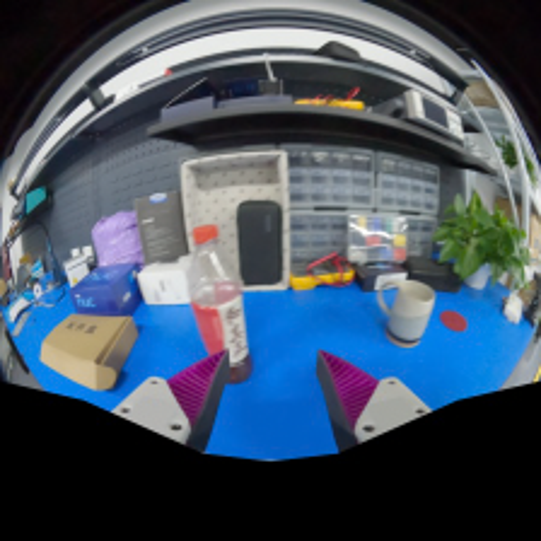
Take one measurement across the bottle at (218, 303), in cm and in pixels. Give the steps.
Real size ≈ 5.7 cm
Edges: (194, 307), (242, 301)
Apparent size = √((242 − 194)² + (307 − 301)²) = 48 px
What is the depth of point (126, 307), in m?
0.436
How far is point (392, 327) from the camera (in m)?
0.332
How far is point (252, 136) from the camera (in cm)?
60.4
